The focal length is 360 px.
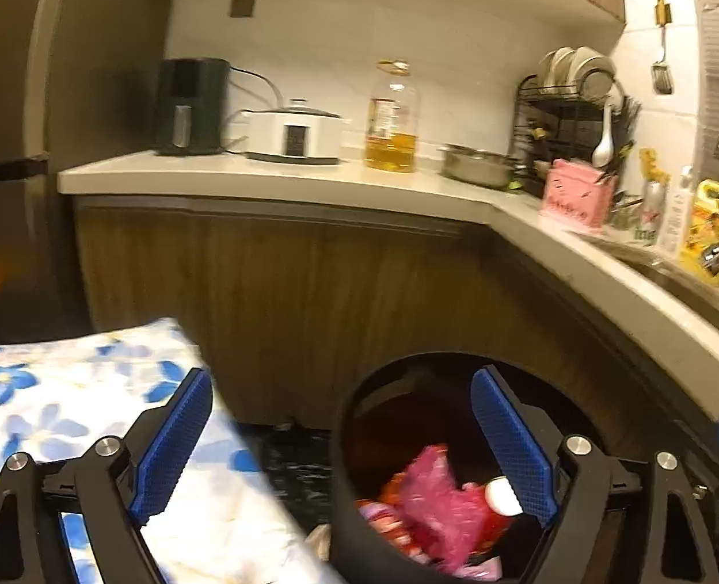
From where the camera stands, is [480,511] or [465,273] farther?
[465,273]

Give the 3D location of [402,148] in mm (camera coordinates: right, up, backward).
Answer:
(129, 417, -974)

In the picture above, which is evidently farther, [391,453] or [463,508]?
[391,453]

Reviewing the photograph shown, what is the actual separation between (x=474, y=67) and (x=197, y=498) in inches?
55.53

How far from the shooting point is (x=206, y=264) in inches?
28.49

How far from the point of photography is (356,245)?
74.3 centimetres

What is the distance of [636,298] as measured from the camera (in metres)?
0.32

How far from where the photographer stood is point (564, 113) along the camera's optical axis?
3.335ft

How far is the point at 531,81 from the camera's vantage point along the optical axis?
1.06 metres

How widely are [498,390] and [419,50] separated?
1294 millimetres

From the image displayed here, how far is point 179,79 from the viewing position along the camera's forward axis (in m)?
0.79

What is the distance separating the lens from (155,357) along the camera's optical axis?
38.2 cm

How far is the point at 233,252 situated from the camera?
718mm

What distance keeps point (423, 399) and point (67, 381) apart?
0.40m

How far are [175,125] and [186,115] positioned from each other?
42 mm

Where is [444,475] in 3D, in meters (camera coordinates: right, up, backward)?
(0.088, -0.187, -0.322)

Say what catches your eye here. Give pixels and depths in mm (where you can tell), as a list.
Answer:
- crumpled pink plastic bag [436,503]: 289 mm
- round black trash bin [341,485]: 187 mm
- blue-flowered white cloth [27,422]

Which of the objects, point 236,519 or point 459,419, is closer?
point 236,519
